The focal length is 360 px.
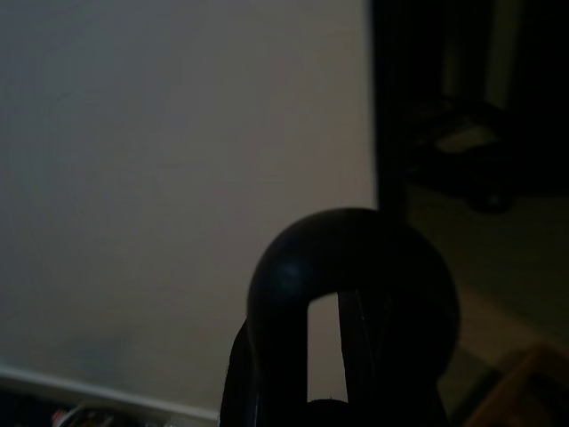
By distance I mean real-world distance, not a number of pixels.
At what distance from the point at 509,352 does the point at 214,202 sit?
0.77 meters

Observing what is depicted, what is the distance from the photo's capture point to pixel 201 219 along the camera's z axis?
17.41 inches

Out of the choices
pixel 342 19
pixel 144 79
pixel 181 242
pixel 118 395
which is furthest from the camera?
pixel 118 395

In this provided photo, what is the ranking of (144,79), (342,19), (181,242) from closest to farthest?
(342,19) < (144,79) < (181,242)

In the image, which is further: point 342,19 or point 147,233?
point 147,233

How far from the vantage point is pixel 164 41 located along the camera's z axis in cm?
33.4

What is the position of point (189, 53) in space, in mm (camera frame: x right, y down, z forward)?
(-86, -144, 334)

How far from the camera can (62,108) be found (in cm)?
41.2

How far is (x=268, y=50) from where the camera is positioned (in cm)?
31.3

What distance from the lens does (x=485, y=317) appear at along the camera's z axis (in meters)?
0.88

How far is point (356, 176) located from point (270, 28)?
0.509 feet

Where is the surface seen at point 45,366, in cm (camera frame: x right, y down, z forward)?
(-53.5, 35.6, 81.4)

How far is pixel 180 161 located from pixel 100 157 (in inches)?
4.38

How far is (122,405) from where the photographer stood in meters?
0.77

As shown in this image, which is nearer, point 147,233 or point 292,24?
point 292,24

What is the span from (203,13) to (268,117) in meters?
0.10

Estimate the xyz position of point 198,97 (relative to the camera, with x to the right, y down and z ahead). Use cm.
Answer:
(-8.3, -11.0, 35.6)

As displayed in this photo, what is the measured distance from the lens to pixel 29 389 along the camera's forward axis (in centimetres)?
87.7

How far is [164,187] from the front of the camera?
43.2 cm

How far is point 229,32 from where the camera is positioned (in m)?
0.31

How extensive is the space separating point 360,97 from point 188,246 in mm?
288

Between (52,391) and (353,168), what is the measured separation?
0.92 metres

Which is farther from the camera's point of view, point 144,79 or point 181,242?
point 181,242
